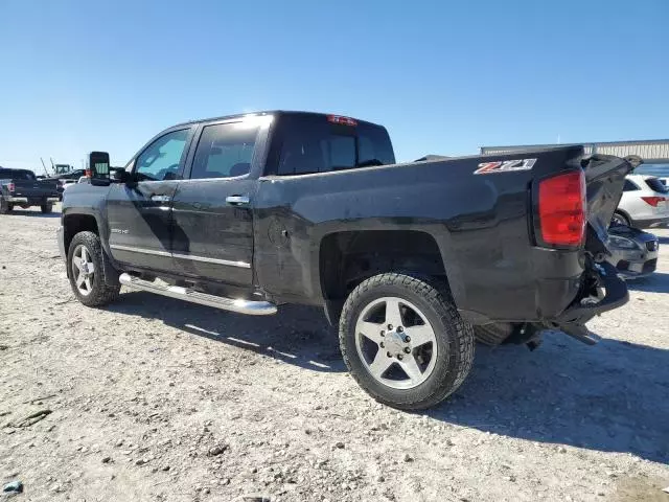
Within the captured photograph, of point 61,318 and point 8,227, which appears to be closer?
point 61,318

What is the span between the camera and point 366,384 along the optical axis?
3.12 m

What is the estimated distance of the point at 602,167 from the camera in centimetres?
291

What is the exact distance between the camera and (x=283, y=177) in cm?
345

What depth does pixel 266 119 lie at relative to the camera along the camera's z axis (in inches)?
150

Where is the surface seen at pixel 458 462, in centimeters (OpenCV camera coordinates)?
(64, 109, 244)

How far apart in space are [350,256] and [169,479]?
1.85 metres

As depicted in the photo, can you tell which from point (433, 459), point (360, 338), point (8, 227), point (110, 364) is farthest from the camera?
point (8, 227)

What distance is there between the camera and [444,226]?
2.68 m

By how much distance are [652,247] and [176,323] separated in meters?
6.34

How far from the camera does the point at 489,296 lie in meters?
2.63

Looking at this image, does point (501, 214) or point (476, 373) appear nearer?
point (501, 214)

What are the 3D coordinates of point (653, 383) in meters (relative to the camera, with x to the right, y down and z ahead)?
(2.28, 0.95, 3.41)

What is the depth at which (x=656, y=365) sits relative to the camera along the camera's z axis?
3725mm

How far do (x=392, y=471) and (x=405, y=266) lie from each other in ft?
4.57

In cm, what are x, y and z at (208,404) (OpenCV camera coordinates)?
(-81, 98, 306)

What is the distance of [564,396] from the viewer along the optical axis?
10.5 ft

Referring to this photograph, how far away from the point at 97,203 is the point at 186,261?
174 cm

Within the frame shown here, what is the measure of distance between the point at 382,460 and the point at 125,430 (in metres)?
1.46

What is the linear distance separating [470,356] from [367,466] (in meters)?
0.91

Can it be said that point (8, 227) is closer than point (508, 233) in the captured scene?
No

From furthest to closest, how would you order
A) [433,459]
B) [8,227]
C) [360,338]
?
[8,227]
[360,338]
[433,459]

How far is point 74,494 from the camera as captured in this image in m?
2.17
